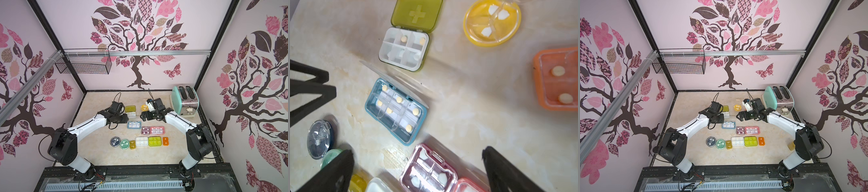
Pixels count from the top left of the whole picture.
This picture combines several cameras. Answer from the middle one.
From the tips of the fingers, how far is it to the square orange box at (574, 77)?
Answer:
Roughly 19.9 cm
